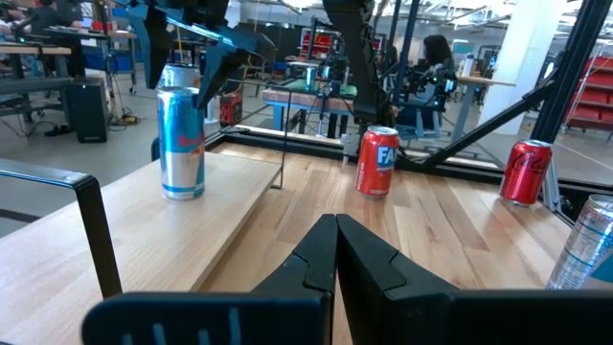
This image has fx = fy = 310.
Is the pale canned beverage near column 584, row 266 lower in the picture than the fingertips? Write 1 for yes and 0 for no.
1

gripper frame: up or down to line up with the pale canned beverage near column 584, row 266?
down

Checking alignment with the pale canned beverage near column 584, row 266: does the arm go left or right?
right

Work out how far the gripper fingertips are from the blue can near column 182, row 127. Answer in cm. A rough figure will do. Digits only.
32

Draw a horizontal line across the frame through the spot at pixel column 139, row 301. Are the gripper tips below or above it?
above

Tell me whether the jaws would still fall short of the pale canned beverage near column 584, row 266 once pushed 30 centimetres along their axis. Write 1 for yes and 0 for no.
0

